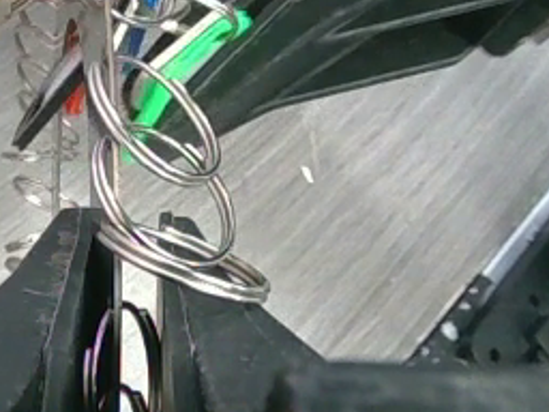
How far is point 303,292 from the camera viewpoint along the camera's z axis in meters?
0.39

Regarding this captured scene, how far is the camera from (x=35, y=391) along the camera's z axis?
0.232ft

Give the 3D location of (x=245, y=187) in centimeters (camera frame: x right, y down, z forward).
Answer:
(-1.4, -0.8, 38.1)

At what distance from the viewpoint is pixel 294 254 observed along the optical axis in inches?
15.33

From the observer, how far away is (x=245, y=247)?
37.5 cm

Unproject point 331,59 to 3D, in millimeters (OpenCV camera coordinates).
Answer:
(11, -30, 175)

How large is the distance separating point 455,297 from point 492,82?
0.12 metres

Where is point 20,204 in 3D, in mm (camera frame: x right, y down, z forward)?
(-100, 0, 323)

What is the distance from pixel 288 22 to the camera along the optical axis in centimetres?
15.1

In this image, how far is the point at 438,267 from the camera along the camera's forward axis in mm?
433

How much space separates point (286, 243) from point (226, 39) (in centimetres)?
24.0

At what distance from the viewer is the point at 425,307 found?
0.42 meters

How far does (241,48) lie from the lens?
154 mm

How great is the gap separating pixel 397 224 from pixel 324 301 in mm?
59

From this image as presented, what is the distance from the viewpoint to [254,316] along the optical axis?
0.10 m
